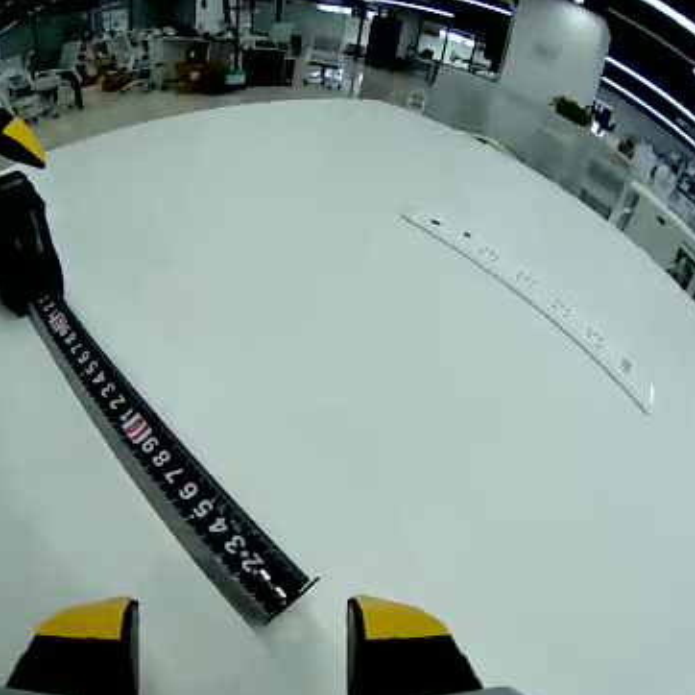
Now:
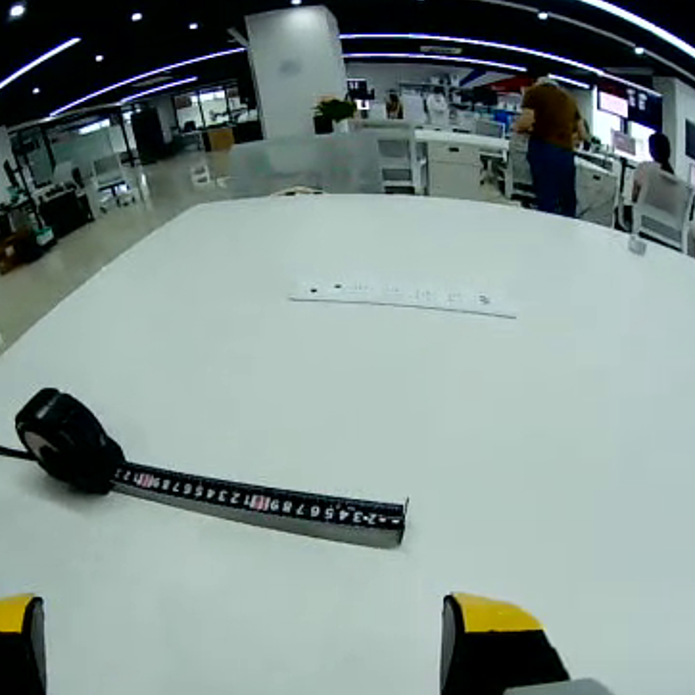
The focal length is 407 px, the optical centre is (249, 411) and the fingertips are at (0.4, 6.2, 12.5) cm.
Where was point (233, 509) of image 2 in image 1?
[102, 416]
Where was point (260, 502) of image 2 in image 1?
[137, 427]
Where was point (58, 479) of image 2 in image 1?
out of view
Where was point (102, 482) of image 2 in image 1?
[20, 300]
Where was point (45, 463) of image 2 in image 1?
out of view
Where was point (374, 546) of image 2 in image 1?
[230, 600]
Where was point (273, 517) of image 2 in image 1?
[134, 459]
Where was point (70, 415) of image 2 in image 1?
[21, 207]
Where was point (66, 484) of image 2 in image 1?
out of view
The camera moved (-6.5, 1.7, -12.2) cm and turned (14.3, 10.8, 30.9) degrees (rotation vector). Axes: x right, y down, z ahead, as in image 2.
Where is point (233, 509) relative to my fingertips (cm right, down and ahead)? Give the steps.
In image 1: (102, 416)
Lens distortion: small
Without the rotation = (102, 416) rotated by (-14.3, -10.8, -30.9) degrees = (56, 631)
Parallax in x = 56 - 233 = -177 px
Pixels from centre = 56 - 249 = -193 px
Depth = (focal length * move right - pixels from centre * move ahead) / parallax = (407 * (-6.5) - (-193) * (-12.2)) / (-177) = (-2645.5 - 2354.6) / (-177) = -5000.1 / (-177) = 28.2 cm
Right of the camera ≈ -1.2 cm
Down from the camera ≈ 7.0 cm
From the fingertips = (right, down, depth) - fingertips = (-1.2, 7.0, 28.2) - (0.4, 6.2, 12.5) = (-1.6, 0.8, 15.7) cm
Between the fingers? no
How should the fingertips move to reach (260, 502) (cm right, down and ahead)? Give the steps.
In image 1: (137, 427)
Lens distortion: small
Without the rotation = (137, 427) rotated by (-14.3, -10.8, -30.9) degrees = (100, 619)
Parallax in x = 100 - 260 = -160 px
Pixels from centre = 100 - 249 = -149 px
Depth = (focal length * move right - pixels from centre * move ahead) / parallax = (407 * (-6.5) - (-149) * (-12.2)) / (-160) = (-2645.5 - 1817.8) / (-160) = -4463.3 / (-160) = 27.9 cm
Right of the camera = (x - centre x) * depth / focal length = (260 - 249) * 27.9 / 407 = 0.8 cm
Down from the camera = (y - centre y) * depth / focal length = (502 - 411) * 27.9 / 407 = 6.2 cm
From the fingertips = (right, down, depth) - fingertips = (0.8, 6.2, 27.9) - (0.4, 6.2, 12.5) = (0.4, 0.0, 15.4) cm
Between the fingers? no
